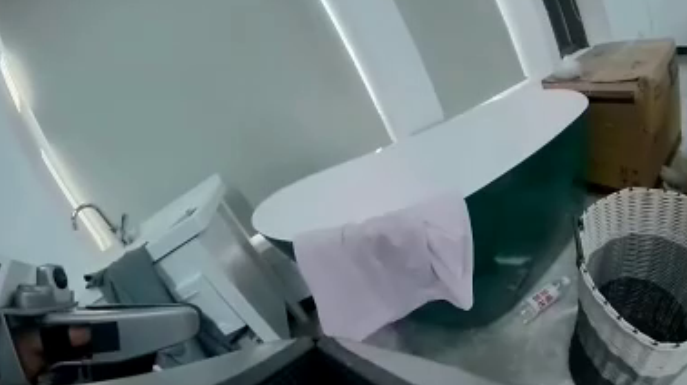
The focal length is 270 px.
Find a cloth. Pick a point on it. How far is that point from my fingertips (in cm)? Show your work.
Where the fingertips would meet: at (306, 338), depth ≈ 10.7 cm
Cloth: at (391, 260), depth ≈ 49.5 cm
Ahead = object depth - fingertip depth = 49.5 - 10.7 = 38.8 cm
Right of the fingertips ≈ 13.2 cm
Down from the fingertips ≈ 4.2 cm
Total distance = √(ahead² + right² + down²) = √(38.8² + 13.2² + 4.2²) = 41.2 cm
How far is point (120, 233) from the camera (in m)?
0.99
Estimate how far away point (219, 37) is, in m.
1.05
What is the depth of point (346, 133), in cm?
128.6
